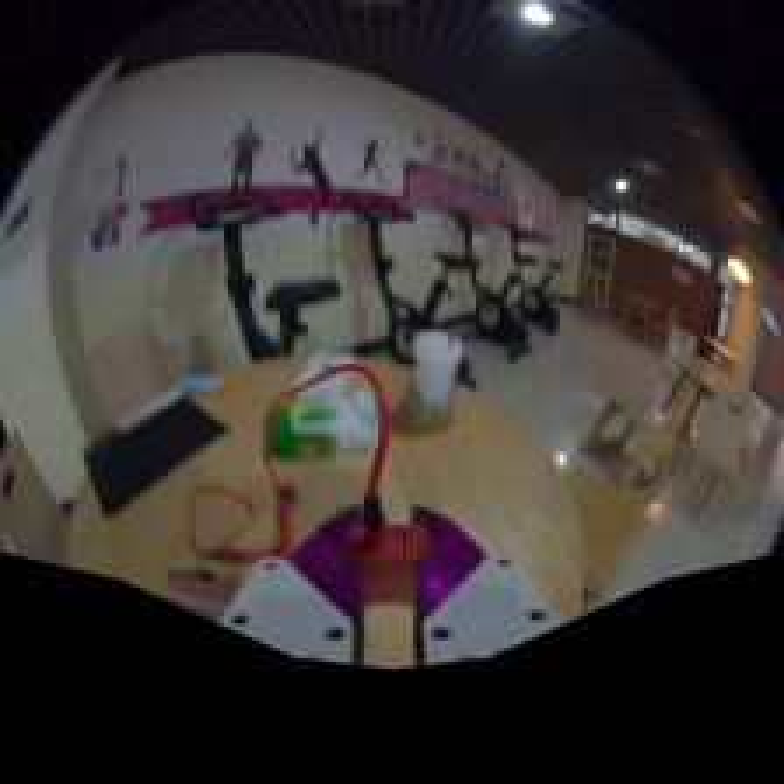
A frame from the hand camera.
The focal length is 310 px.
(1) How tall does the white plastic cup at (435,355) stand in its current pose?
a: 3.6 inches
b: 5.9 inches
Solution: b
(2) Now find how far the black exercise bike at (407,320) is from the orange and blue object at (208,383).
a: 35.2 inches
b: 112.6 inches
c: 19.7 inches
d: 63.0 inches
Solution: d
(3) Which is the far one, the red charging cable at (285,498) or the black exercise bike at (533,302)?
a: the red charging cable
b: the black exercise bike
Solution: b
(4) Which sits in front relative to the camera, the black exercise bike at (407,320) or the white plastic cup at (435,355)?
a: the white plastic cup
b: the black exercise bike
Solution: a
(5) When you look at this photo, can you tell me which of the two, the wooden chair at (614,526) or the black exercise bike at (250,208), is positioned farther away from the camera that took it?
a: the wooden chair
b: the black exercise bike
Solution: b
